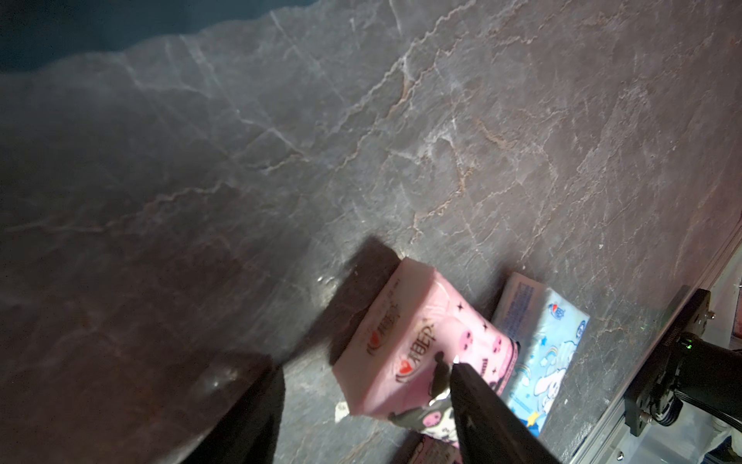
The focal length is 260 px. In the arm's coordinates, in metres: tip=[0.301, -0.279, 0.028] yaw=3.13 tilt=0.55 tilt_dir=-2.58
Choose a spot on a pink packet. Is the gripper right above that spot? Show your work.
Pink packet: at (421, 331)
Spot straight below the gripper: (368, 378)
Offset right in the image ≈ 0.015 m
Offset up in the image ≈ 0.018 m
Image right, in the arm's axes = (cos(yaw), sin(yaw)) = (cos(3.13), sin(3.13)) = (-1.000, 0.012)
Image up, in the arm's axes = (-sin(yaw), cos(yaw)) = (-0.012, -1.000)
Move = offset right × image right + offset up × image up = 0.015 × (-1.000, 0.012) + 0.018 × (-0.012, -1.000) = (-0.015, -0.018) m
New position = tip + move = (0.301, -0.279) + (-0.015, -0.018) = (0.286, -0.297) m
Distance to move = √((-0.015)² + (-0.018)²) = 0.023 m
Lined up (within 0.02 m)? 0.023 ≥ 0.02, so no
